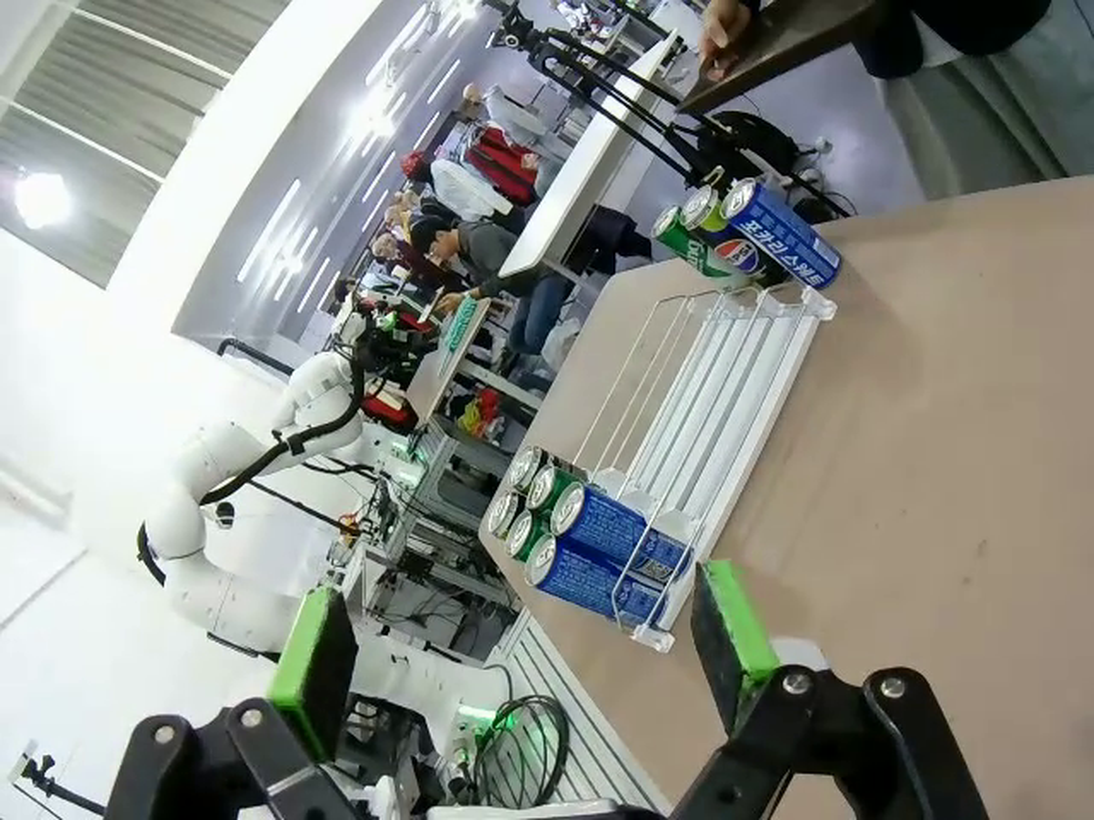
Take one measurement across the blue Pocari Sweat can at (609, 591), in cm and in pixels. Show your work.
Actual span ≈ 13.5 cm
Edges: (531, 556), (660, 614)
Apparent span = √((660 - 531)² + (614 - 556)²) = 141 px
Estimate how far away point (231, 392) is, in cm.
382.2
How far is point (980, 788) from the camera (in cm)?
24.3
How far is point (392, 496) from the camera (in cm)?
280.0
